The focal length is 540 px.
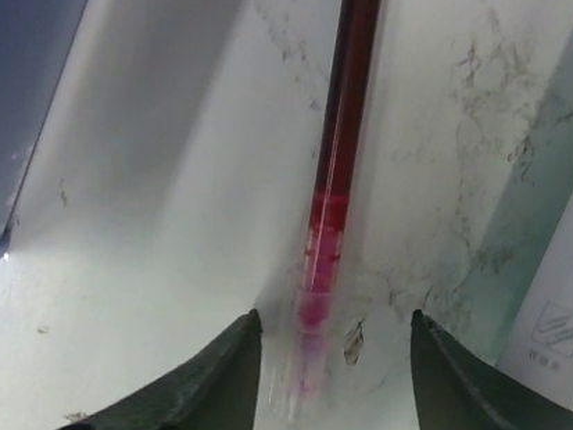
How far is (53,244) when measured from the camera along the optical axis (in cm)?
14.6

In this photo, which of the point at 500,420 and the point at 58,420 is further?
the point at 58,420

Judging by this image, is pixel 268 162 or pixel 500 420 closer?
pixel 500 420

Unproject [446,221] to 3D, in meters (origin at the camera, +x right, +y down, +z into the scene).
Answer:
(0.046, 0.002, 0.151)

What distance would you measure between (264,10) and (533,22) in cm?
7.2

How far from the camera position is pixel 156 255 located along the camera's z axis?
5.82 inches

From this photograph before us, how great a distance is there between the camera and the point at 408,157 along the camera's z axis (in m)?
0.15

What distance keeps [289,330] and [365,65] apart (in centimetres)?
7.5

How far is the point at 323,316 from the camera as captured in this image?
0.477 feet

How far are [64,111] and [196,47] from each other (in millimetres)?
36

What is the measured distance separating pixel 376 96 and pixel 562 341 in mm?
77

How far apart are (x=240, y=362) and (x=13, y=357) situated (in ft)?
0.23

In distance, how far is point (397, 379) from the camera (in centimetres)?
15.9

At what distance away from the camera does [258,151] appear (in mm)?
145

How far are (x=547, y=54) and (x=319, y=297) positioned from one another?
3.59 inches

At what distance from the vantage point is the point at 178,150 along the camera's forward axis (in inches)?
5.66

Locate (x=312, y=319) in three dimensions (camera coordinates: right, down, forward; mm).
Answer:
(7, 28, 145)

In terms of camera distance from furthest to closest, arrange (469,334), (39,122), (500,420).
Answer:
(469,334), (39,122), (500,420)

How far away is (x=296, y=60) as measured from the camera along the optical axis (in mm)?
142

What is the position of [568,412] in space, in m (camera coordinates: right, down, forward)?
(0.043, 0.030, 0.077)

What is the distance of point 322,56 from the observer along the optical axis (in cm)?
14.2

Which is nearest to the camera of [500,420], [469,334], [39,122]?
[500,420]
